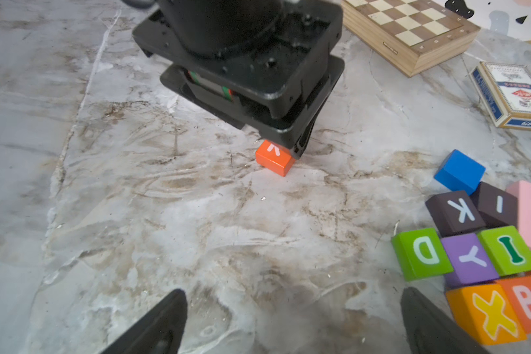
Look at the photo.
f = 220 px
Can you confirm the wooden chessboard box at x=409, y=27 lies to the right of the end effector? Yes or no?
yes
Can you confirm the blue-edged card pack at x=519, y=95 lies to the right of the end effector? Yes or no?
yes
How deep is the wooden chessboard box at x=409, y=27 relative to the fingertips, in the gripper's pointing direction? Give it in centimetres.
Roughly 27.3 centimetres.
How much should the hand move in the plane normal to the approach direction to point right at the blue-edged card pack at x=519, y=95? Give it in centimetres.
24.7 centimetres to the right; 5.2 centimetres up.
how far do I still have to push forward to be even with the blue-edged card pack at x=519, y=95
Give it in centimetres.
Approx. 19.4 centimetres.
